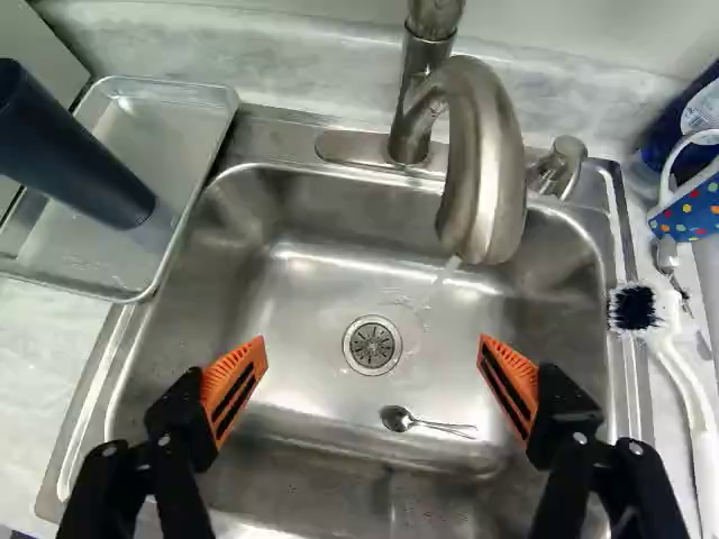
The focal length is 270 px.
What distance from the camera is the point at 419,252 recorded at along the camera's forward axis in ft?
1.68

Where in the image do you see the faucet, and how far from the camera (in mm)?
(485,168), 144 mm

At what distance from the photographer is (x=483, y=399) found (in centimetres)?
47.7

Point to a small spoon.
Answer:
(427, 422)

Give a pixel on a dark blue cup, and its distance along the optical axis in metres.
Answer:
(71,152), 0.241 metres

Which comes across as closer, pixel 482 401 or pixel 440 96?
pixel 440 96

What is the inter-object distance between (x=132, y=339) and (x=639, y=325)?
22.75 inches

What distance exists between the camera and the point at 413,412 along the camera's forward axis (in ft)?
1.56

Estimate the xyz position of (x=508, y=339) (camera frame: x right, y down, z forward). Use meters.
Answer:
(0.248, 0.106, 0.480)

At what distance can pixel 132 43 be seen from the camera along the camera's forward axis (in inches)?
14.31

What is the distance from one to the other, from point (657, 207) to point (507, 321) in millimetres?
260

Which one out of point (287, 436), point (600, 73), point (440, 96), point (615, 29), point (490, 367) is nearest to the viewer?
point (490, 367)

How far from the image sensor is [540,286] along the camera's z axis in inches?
16.65

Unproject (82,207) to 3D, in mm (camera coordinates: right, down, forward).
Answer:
(-310, -80, 283)

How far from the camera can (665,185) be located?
12.76 inches

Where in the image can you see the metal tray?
(51,238)

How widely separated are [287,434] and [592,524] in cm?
41.0

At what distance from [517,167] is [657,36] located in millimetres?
360

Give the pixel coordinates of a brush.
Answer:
(682,364)

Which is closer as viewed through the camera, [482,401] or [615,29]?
[615,29]

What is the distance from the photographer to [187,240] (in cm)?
33.6

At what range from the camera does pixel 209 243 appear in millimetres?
373
